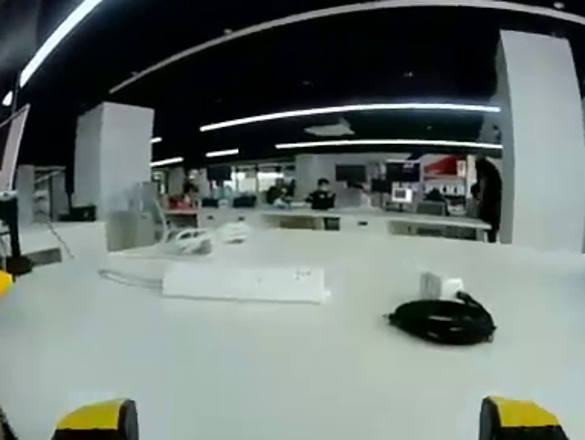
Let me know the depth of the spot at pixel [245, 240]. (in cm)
89 centimetres.
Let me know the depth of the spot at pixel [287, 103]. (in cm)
497 centimetres.
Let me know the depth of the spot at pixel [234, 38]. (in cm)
322 centimetres.
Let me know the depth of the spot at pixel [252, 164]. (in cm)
535 centimetres.
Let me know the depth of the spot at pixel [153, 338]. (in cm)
26 centimetres.
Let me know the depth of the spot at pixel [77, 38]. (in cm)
263 centimetres.
